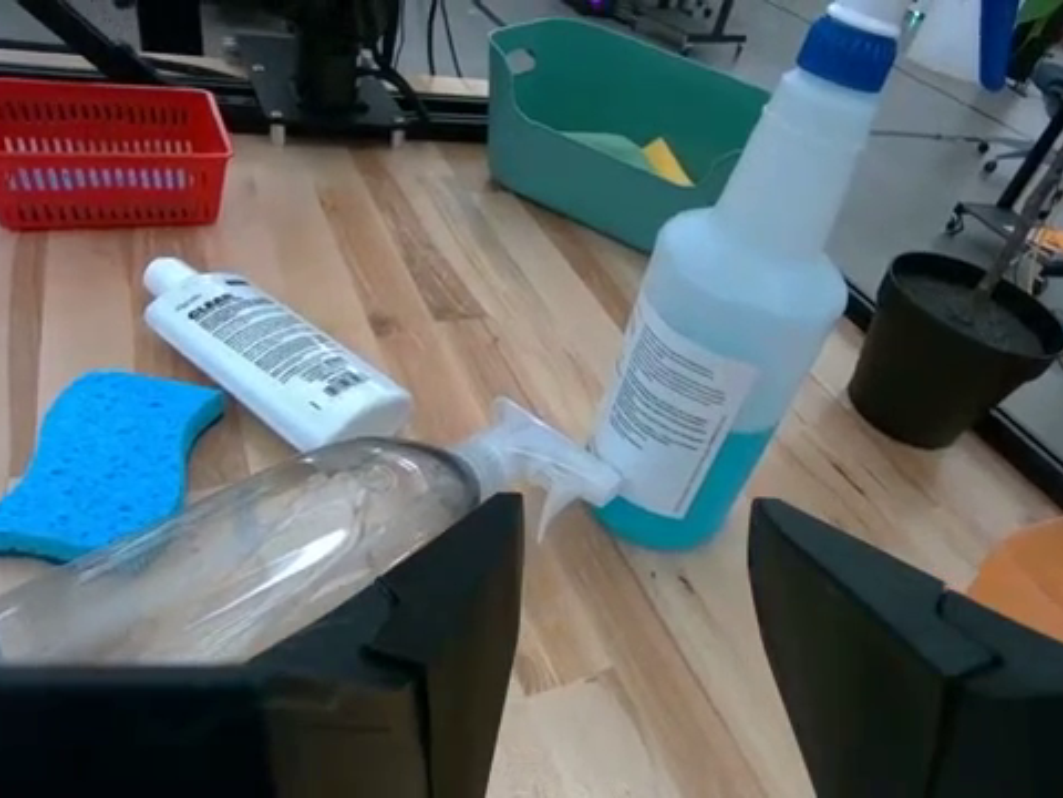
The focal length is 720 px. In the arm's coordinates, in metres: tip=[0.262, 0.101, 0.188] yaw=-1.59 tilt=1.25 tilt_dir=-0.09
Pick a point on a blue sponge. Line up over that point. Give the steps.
Blue sponge: pixel (98, 488)
Where the gripper would land: below the image
Error right in the image ≈ -0.183 m
Error up in the image ≈ 0.144 m
Image right, in the arm's axes = (cos(yaw), sin(yaw)) = (cos(-1.59), sin(-1.59)) = (-0.019, -1.000)
Image up, in the arm's axes = (-sin(yaw), cos(yaw)) = (1.000, -0.019)
Move = error right × image right + error up × image up = -0.183 × (-0.019, -1.000) + 0.144 × (1.000, -0.019) = (0.147, 0.180) m
New position = tip + move = (0.262, 0.101) + (0.147, 0.180) = (0.409, 0.281) m
Length of the move = √(0.147² + 0.180²) = 0.232 m
Lined up before moving (within 0.02 m)? 0.232 ≥ 0.02, so no
